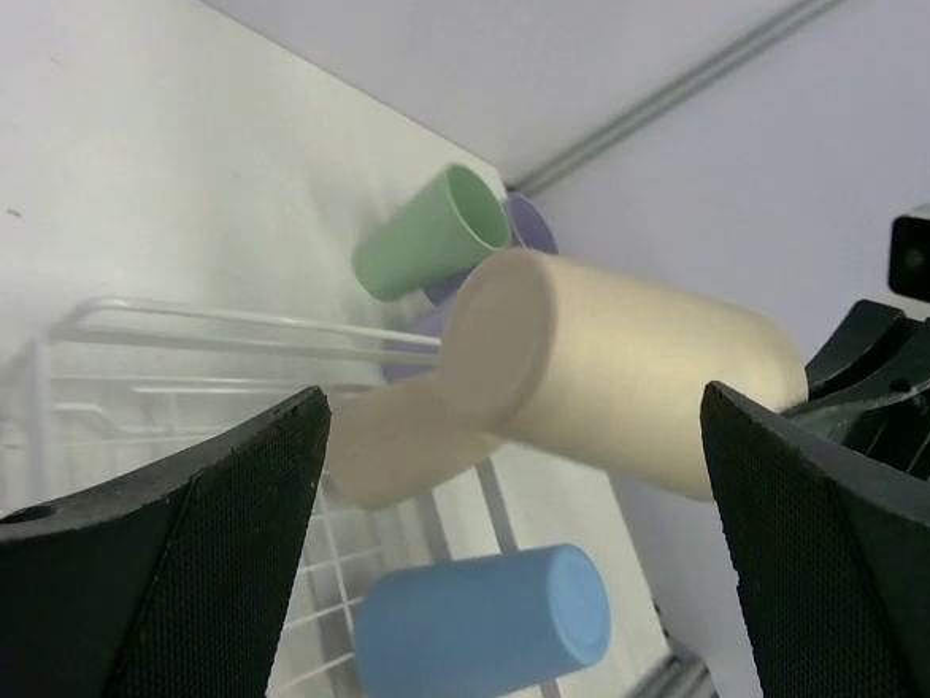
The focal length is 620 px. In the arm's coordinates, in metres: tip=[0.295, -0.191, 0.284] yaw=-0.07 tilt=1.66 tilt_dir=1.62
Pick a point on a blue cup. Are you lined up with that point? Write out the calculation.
Blue cup: pixel (481, 627)
Spot straight below the gripper: (1, 659)
Error right in the picture ~ 0.163 m
Error up in the picture ~ 0.032 m
Picture right, in the arm's axes = (cos(yaw), sin(yaw)) = (cos(-0.07), sin(-0.07)) = (0.998, -0.070)
Picture up, in the arm's axes = (-sin(yaw), cos(yaw)) = (0.070, 0.998)
Move = error right * picture right + error up * picture up = 0.163 * (0.998, -0.070) + 0.032 * (0.070, 0.998) = (0.165, 0.021) m
Target = tip + move = (0.295, -0.191) + (0.165, 0.021) = (0.460, -0.170) m
Length of the move = sqrt(0.165**2 + 0.021**2) = 0.166 m
Lined up (within 0.02 m)? 0.166 >= 0.02, so no
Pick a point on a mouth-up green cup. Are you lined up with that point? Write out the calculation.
Mouth-up green cup: pixel (453, 222)
Spot straight below the gripper: (1, 659)
Error right in the picture ~ 0.101 m
Error up in the picture ~ 0.329 m
Picture right, in the arm's axes = (cos(yaw), sin(yaw)) = (cos(-0.07), sin(-0.07)) = (0.998, -0.070)
Picture up, in the arm's axes = (-sin(yaw), cos(yaw)) = (0.070, 0.998)
Move = error right * picture right + error up * picture up = 0.101 * (0.998, -0.070) + 0.329 * (0.070, 0.998) = (0.124, 0.321) m
Target = tip + move = (0.295, -0.191) + (0.124, 0.321) = (0.419, 0.130) m
Length of the move = sqrt(0.124**2 + 0.321**2) = 0.344 m
Lined up (within 0.02 m)? 0.344 >= 0.02, so no
